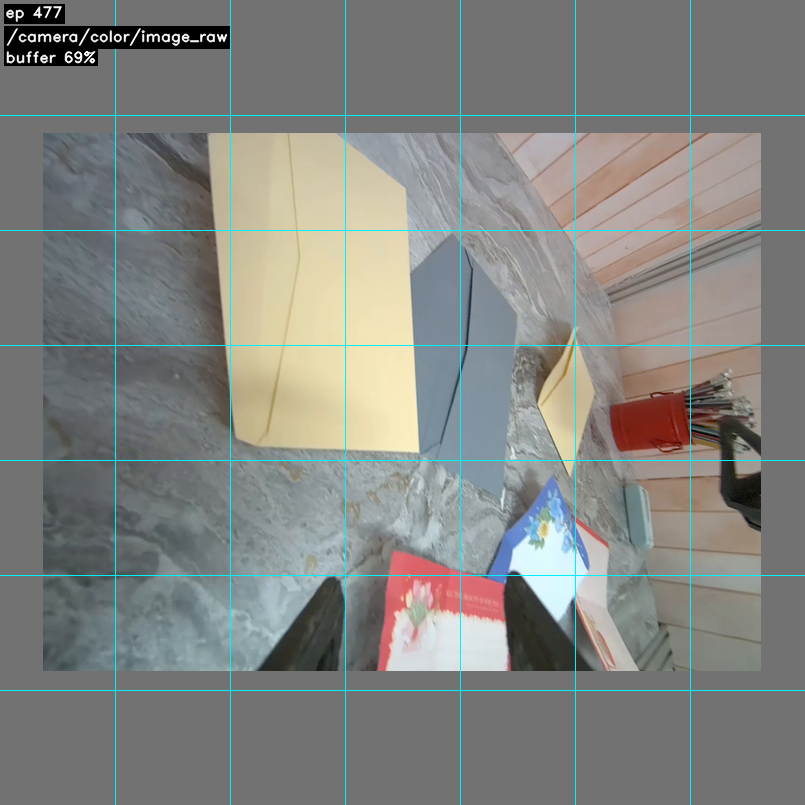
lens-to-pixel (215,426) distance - 15.3 cm
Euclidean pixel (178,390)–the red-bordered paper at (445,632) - 21.2 cm
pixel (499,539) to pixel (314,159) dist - 31.5 cm
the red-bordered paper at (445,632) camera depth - 21.3 cm
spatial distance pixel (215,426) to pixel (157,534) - 4.6 cm
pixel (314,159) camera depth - 22.3 cm
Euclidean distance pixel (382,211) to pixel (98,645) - 28.0 cm
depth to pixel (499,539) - 27.8 cm
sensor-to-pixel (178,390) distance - 14.8 cm
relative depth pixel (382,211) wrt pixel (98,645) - 14.0 cm
